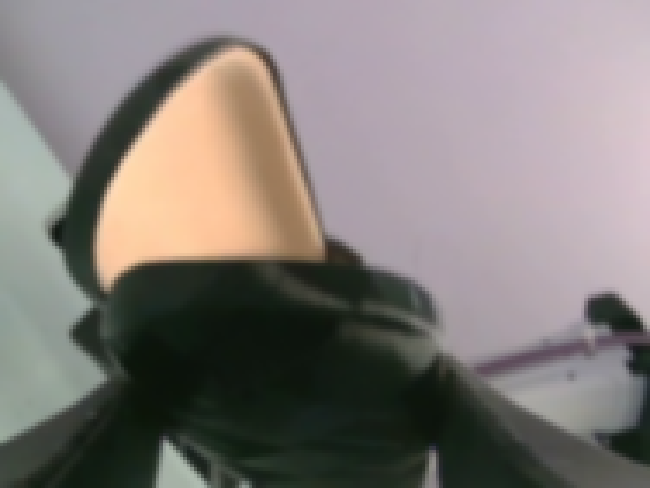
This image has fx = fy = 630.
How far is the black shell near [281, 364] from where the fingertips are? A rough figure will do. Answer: The separation between the fingertips and the black shell near [281, 364] measures 4cm.
